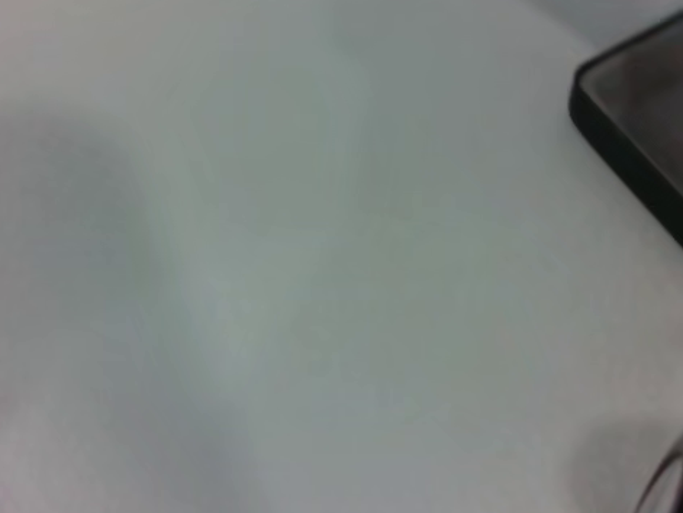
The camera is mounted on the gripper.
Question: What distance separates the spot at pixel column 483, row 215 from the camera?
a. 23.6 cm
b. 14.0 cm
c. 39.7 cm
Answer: a. 23.6 cm

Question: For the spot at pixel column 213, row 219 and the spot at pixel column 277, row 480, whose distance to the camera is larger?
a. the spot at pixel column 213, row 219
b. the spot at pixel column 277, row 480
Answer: a. the spot at pixel column 213, row 219

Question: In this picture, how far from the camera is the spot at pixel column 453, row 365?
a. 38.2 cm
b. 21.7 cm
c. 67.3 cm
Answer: b. 21.7 cm

